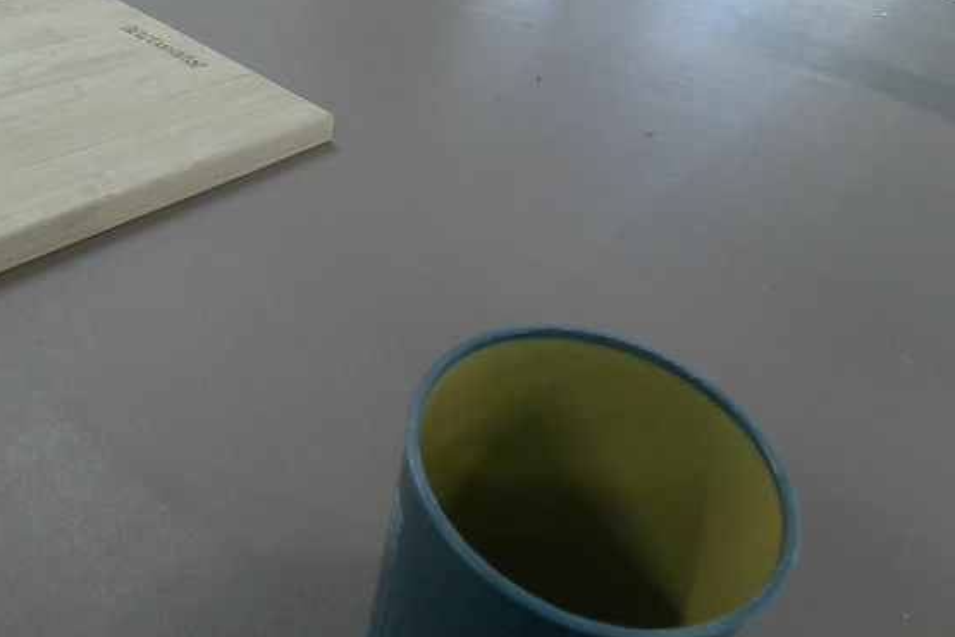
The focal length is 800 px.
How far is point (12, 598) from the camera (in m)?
0.22
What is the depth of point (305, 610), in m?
0.23
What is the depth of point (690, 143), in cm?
53.4
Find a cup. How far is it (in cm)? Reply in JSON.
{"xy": [677, 541], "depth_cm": 19.9}
